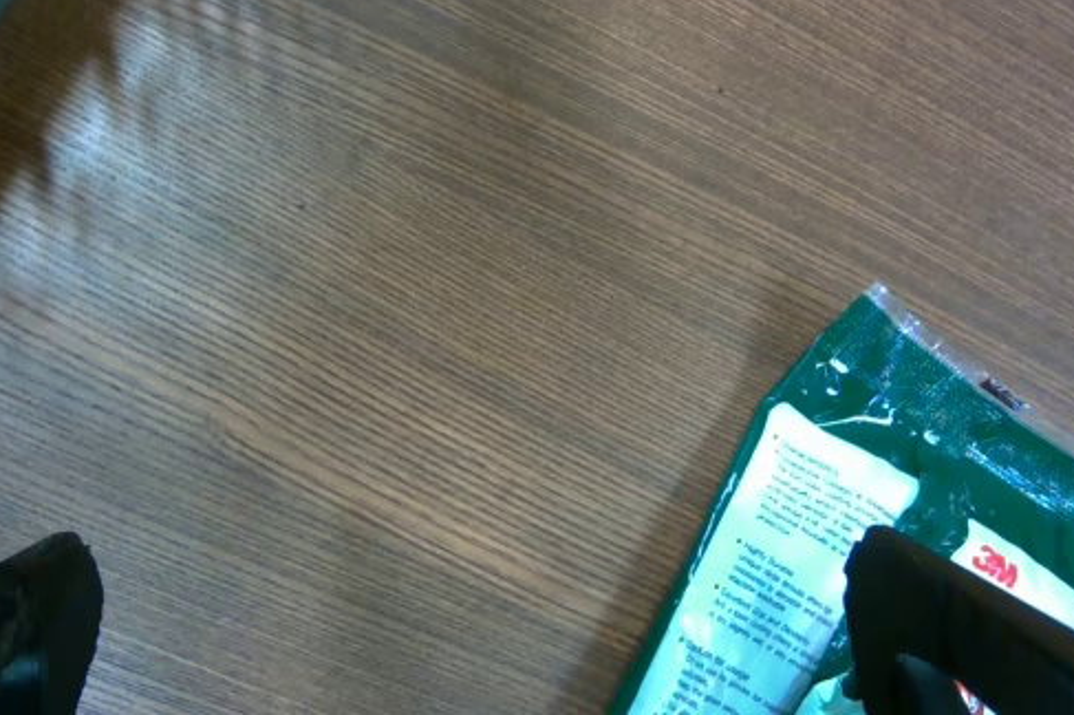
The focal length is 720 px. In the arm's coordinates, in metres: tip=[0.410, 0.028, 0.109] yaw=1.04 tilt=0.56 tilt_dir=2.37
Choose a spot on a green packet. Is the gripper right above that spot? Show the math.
Green packet: at (892, 440)
Going straight down, the gripper lands at: (411, 465)
Offset right in the image ≈ 0.151 m
Offset up in the image ≈ 0.007 m
Image right, in the arm's axes = (cos(yaw), sin(yaw)) = (cos(1.04), sin(1.04)) = (0.506, 0.862)
Image up, in the arm's axes = (-sin(yaw), cos(yaw)) = (-0.862, 0.506)
Move = offset right × image right + offset up × image up = 0.151 × (0.506, 0.862) + 0.007 × (-0.862, 0.506) = (0.070, 0.134) m
Target = tip + move = (0.410, 0.028) + (0.070, 0.134) = (0.480, 0.162) m
Distance to move = √(0.070² + 0.134²) = 0.151 m
Lined up (within 0.02 m)? 0.151 ≥ 0.02, so no
